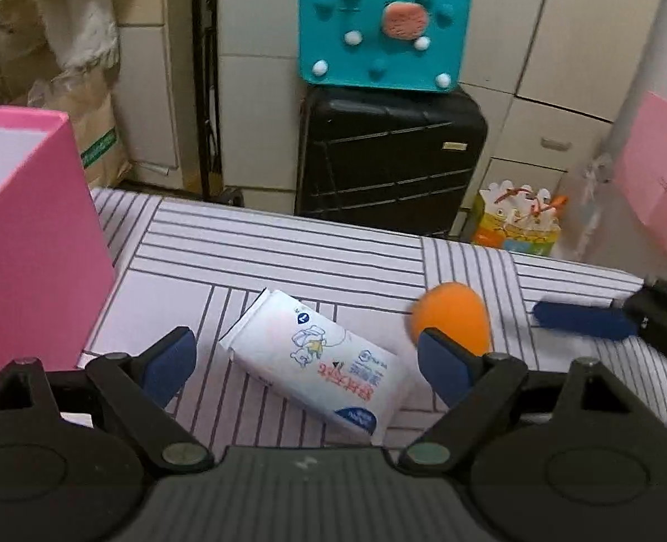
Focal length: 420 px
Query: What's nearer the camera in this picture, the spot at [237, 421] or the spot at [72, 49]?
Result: The spot at [237, 421]
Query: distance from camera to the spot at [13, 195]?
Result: 4.5 inches
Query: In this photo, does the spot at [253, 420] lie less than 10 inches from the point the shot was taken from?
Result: Yes
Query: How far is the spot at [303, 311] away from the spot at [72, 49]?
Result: 38.7 inches
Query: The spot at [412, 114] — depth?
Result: 27.4 inches
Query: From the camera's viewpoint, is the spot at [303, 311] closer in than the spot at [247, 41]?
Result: Yes
